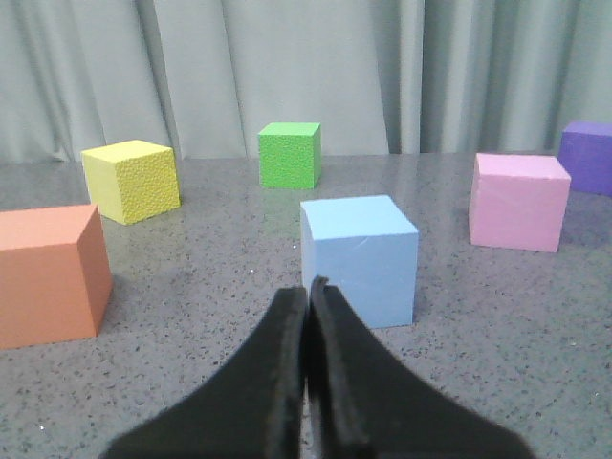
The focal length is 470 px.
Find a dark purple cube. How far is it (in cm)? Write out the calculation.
Position in the image: (585, 152)
Opposite edges: (584, 121), (584, 190)
Apparent size = 190 - 121 = 69 px
Physical size ~ 7.5 cm
Distance from the camera = focal length * physical size / apparent size = 470 * 7.5 / 69 = 51.1 cm
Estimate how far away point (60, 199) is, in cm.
50.7
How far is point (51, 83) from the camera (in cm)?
62.5
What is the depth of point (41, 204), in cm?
49.4
